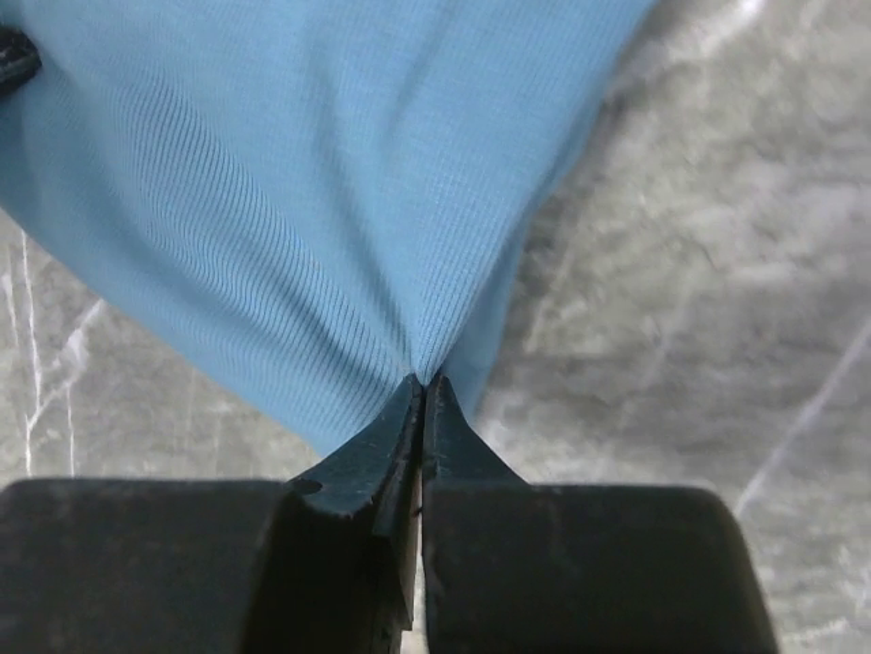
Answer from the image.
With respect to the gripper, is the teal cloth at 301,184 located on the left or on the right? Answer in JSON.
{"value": "left"}
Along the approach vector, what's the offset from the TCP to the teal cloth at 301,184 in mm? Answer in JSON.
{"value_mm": 57}
